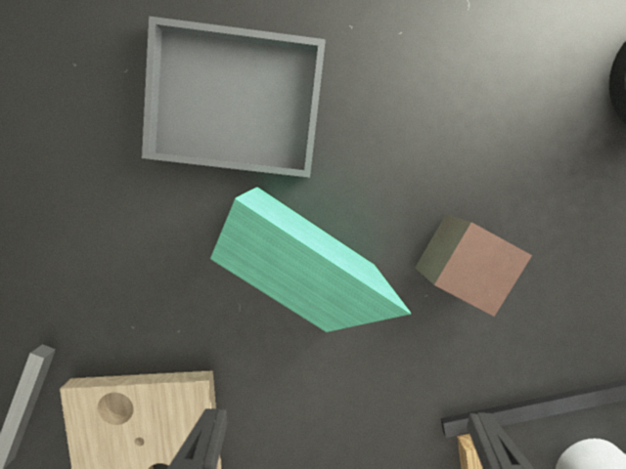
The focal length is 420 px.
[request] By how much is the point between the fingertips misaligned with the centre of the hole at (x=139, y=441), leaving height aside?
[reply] 21.4 cm
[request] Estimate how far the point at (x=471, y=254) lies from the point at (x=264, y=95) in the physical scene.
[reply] 19.3 cm
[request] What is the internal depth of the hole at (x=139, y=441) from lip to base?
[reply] 0.5 cm
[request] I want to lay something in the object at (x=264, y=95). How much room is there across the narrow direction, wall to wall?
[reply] 8.9 cm
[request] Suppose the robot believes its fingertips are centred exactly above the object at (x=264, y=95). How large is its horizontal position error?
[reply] 13.4 cm
